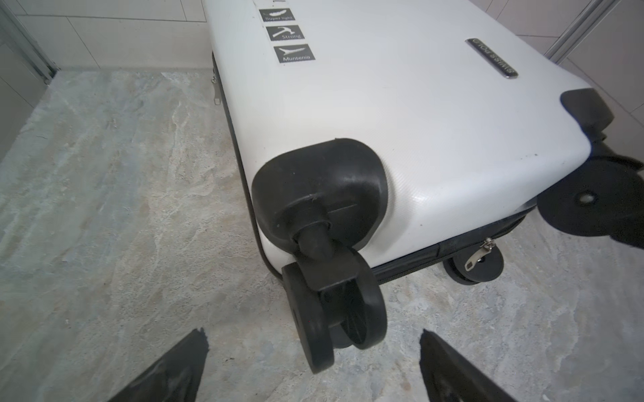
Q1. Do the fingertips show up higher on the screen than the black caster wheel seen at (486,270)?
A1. no

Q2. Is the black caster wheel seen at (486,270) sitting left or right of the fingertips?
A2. right

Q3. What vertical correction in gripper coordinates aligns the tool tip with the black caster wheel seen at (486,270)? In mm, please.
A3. down by 116

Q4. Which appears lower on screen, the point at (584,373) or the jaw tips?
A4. the point at (584,373)

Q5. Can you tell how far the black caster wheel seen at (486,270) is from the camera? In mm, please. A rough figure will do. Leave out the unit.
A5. 308

